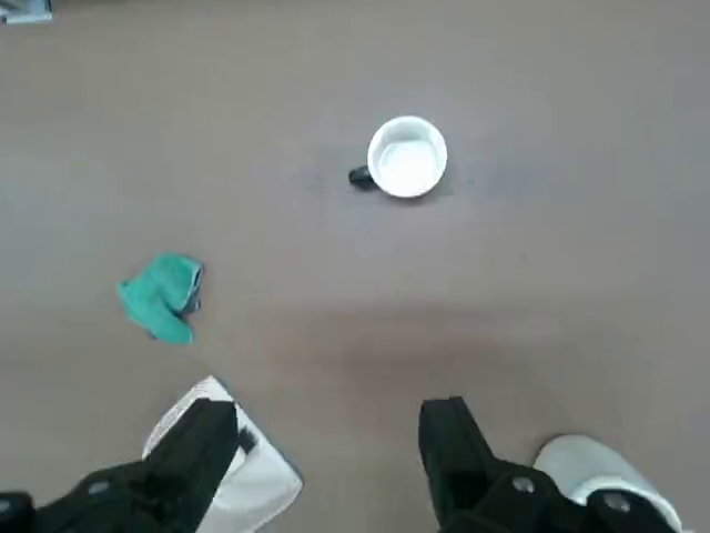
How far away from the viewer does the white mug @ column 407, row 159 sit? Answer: 58.3 cm
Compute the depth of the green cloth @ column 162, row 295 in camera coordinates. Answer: 62.0 cm
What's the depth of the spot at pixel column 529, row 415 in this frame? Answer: 62.2 cm
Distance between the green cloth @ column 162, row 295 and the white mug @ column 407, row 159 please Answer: 40.0 cm
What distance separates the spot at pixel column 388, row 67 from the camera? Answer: 58.6 cm
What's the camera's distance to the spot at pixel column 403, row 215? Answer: 60.8 cm
